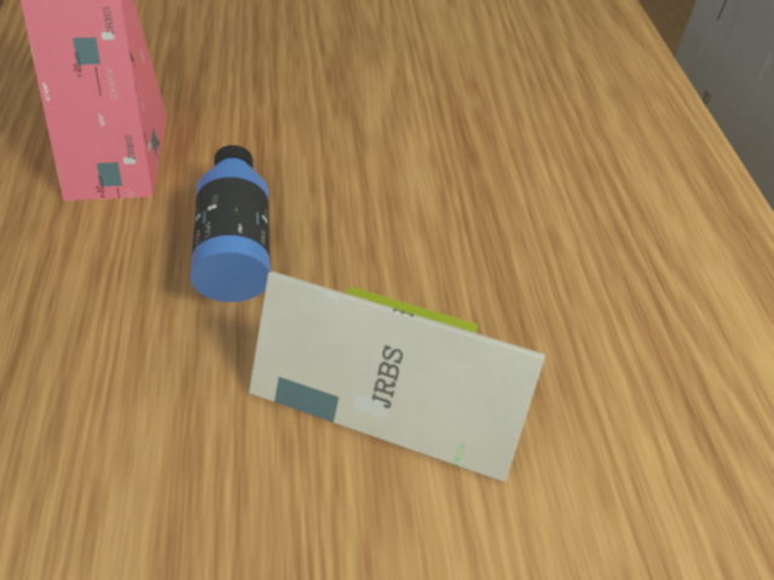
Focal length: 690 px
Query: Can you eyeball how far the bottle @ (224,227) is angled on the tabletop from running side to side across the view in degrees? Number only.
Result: 83
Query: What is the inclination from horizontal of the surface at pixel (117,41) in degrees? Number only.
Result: 61
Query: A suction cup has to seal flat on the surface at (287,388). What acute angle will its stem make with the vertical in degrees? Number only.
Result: 56
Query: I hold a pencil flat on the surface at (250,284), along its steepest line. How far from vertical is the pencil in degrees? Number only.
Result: 0
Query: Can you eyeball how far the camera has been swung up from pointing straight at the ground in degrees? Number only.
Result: 38
